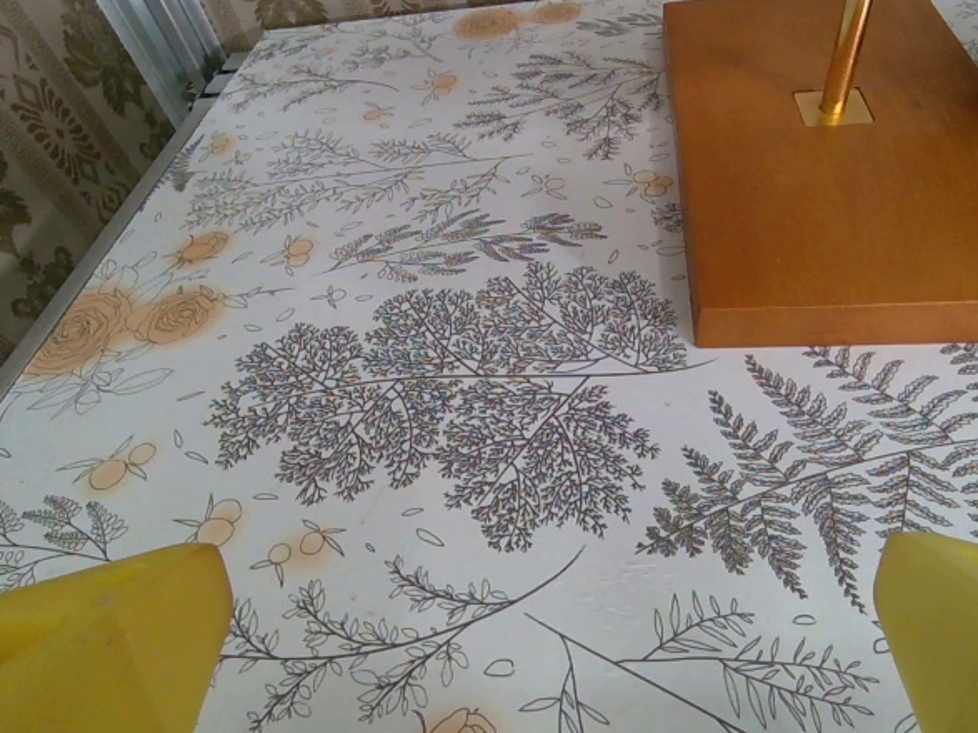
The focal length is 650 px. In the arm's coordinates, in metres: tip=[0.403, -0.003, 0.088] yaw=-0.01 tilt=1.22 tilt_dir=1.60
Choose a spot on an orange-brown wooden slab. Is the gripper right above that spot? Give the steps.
Orange-brown wooden slab: pixel (867, 200)
Going straight down, the gripper lands at: (588, 703)
Offset right in the image: about 0.103 m
Offset up in the image: about 0.139 m
Image right, in the arm's axes = (cos(yaw), sin(yaw)) = (cos(-0.01), sin(-0.01)) = (1.000, -0.010)
Image up, in the arm's axes = (-sin(yaw), cos(yaw)) = (0.010, 1.000)
Move = offset right * image right + offset up * image up = 0.103 * (1.000, -0.010) + 0.139 * (0.010, 1.000) = (0.104, 0.138) m
New position = tip + move = (0.403, -0.003) + (0.104, 0.138) = (0.507, 0.135) m
Length of the move = sqrt(0.104^2 + 0.138^2) = 0.173 m
Lined up (within 0.02 m)? 0.173 >= 0.02, so no
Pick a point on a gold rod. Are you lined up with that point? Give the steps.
Gold rod: pixel (853, 17)
Going straight down, the gripper lands at: (588, 703)
Offset right in the image: about 0.107 m
Offset up in the image: about 0.191 m
Image right, in the arm's axes = (cos(yaw), sin(yaw)) = (cos(-0.01), sin(-0.01)) = (1.000, -0.010)
Image up, in the arm's axes = (-sin(yaw), cos(yaw)) = (0.010, 1.000)
Move = offset right * image right + offset up * image up = 0.107 * (1.000, -0.010) + 0.191 * (0.010, 1.000) = (0.109, 0.190) m
New position = tip + move = (0.403, -0.003) + (0.109, 0.190) = (0.512, 0.187) m
Length of the move = sqrt(0.109^2 + 0.190^2) = 0.219 m
Lined up (within 0.02 m)? 0.219 >= 0.02, so no
